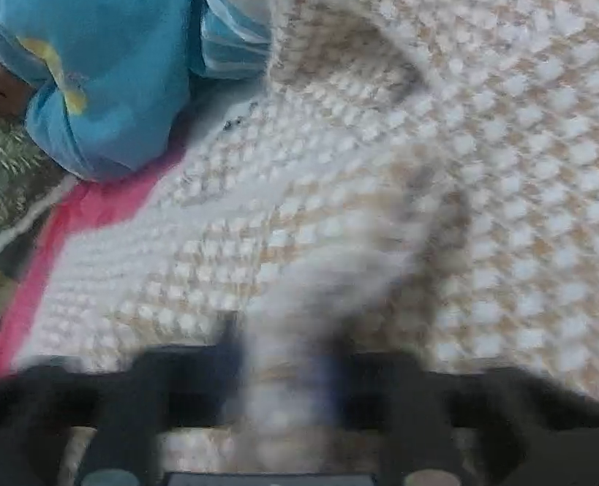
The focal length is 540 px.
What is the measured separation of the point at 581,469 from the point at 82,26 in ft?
1.35

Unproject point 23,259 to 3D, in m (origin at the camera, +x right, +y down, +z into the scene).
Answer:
(-0.359, 0.023, 0.647)

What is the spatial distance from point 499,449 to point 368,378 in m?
0.03

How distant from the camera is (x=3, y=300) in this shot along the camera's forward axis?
24.92 inches

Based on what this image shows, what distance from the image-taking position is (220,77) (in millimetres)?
383

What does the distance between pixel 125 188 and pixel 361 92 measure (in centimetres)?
29.3

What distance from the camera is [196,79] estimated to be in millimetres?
414

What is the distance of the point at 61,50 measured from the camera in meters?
0.37

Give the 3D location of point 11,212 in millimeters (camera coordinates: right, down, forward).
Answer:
(-380, -39, 650)

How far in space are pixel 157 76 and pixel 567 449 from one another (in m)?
0.39

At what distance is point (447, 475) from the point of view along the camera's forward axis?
0.06 meters

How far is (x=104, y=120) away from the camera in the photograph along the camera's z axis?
413 millimetres

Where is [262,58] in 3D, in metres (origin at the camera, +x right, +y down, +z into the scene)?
(-0.023, -0.120, 0.340)

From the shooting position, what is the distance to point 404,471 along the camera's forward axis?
64 millimetres

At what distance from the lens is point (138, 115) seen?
0.41 meters

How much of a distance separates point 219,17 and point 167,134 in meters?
0.12

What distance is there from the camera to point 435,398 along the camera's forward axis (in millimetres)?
83
